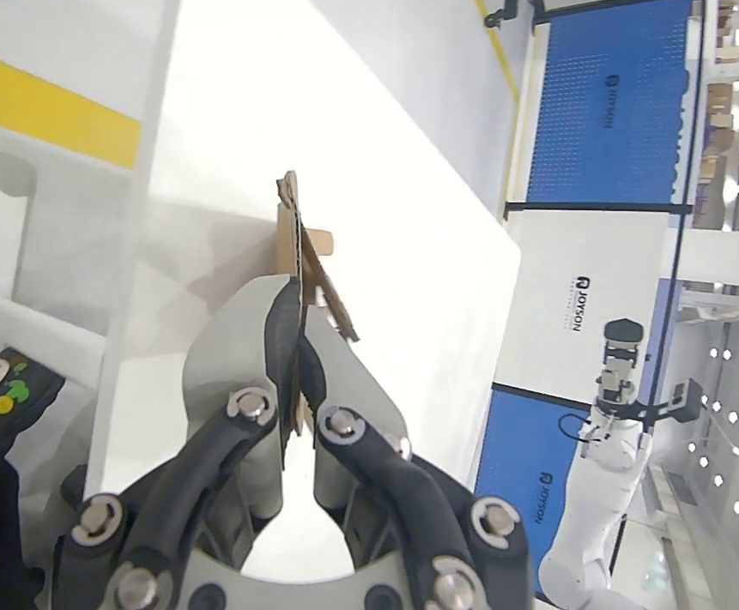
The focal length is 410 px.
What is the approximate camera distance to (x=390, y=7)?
5.072ft

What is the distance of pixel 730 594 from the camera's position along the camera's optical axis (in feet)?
16.053

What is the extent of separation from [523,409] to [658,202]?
1743mm

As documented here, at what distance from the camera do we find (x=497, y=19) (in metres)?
2.481

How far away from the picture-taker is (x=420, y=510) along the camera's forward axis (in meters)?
0.072

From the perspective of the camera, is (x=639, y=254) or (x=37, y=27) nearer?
(x=37, y=27)

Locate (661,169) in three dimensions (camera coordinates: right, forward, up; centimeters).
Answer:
(201.9, 311.6, 94.1)

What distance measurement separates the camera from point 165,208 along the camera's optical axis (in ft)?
0.633

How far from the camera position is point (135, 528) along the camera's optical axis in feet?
0.199

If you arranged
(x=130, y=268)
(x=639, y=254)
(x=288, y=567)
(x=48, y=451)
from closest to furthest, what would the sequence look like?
(x=130, y=268)
(x=288, y=567)
(x=48, y=451)
(x=639, y=254)

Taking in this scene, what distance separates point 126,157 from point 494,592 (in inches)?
35.66

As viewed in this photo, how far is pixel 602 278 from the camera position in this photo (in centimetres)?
321.1

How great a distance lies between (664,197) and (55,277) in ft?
11.874

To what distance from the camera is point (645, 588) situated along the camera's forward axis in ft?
16.591

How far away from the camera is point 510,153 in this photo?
347.9 cm

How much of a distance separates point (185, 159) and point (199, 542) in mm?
188

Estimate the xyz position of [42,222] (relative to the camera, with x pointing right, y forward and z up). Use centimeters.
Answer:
(-55.9, 62.0, 14.4)

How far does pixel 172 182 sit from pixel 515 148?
380.6 centimetres

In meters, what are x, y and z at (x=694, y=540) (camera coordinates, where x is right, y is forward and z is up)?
(3.922, 5.211, -2.822)

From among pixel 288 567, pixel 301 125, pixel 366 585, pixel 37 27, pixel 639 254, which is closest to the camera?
pixel 366 585

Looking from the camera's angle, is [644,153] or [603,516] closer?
[603,516]

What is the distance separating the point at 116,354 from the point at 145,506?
140mm

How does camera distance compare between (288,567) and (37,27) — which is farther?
(37,27)
